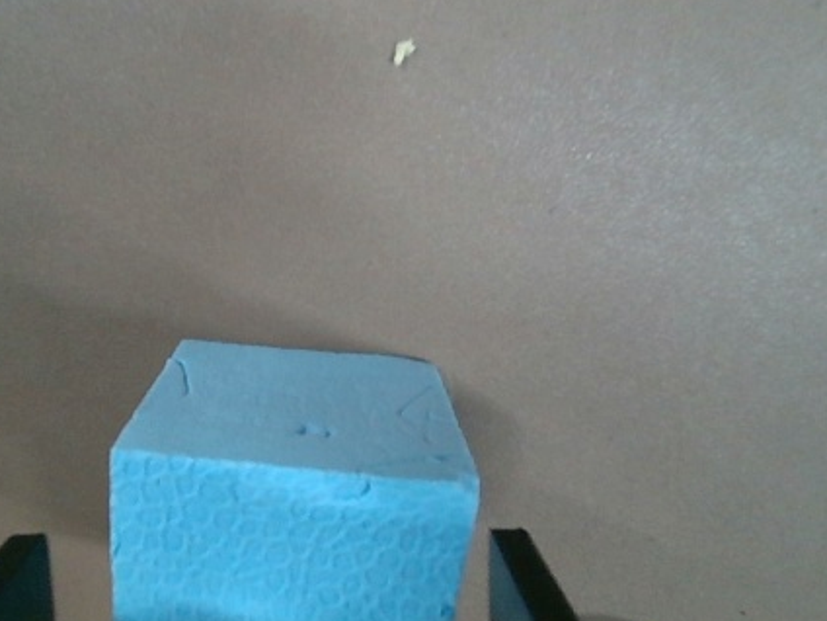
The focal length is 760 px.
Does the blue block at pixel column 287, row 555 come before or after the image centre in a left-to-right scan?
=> Before.
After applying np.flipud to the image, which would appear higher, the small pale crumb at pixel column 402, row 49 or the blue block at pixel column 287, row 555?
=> The blue block.
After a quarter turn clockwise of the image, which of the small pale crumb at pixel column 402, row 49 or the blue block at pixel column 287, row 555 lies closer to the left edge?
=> The blue block.
